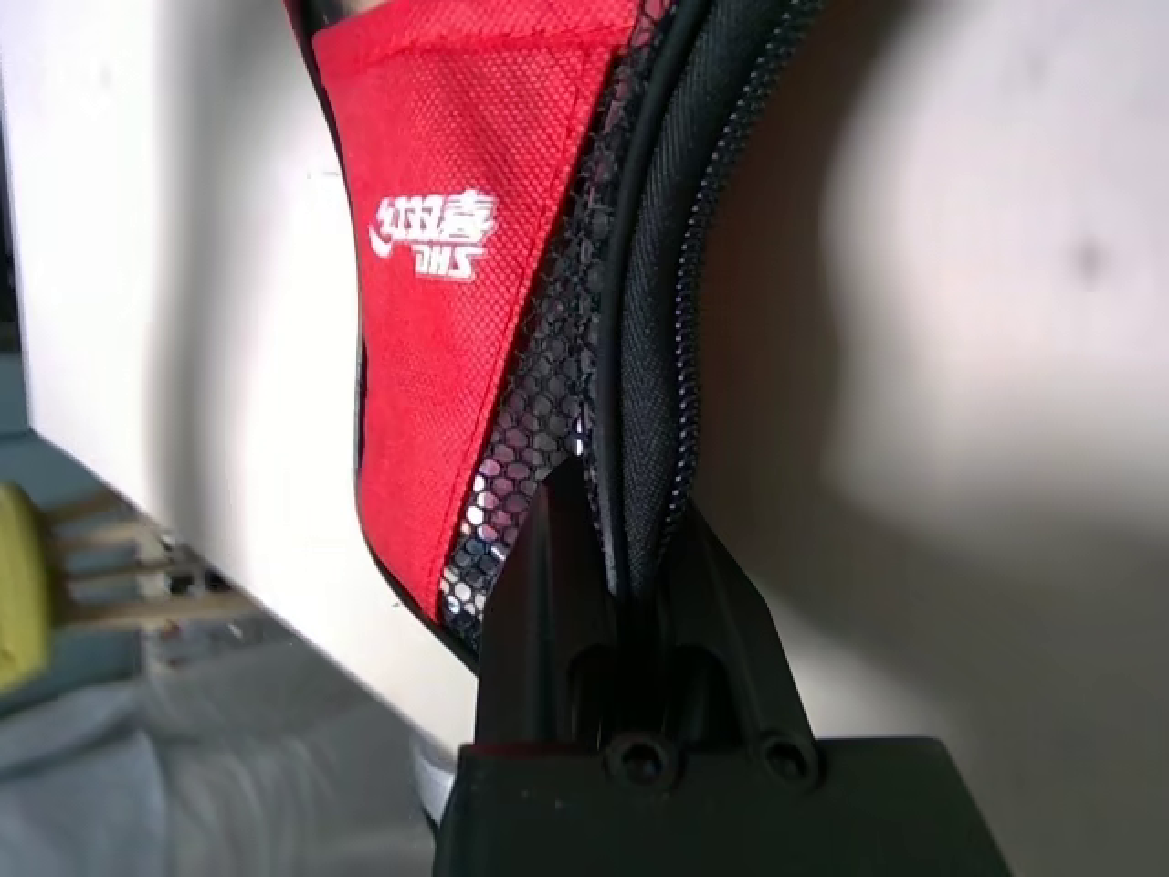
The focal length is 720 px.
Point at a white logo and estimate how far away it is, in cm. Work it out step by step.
Pixel: (444, 229)
Edges: (428, 274), (434, 196)
Span in pixels = √((434 − 428)² + (274 − 196)²) = 78 px
Physical span ≈ 1.4 cm
Depth = focal length × physical span ÷ span in pixels = 720 × 1.4 ÷ 78 = 12.9 cm
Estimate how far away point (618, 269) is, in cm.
9.9
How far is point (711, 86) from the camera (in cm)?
9.0
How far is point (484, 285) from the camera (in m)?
0.12
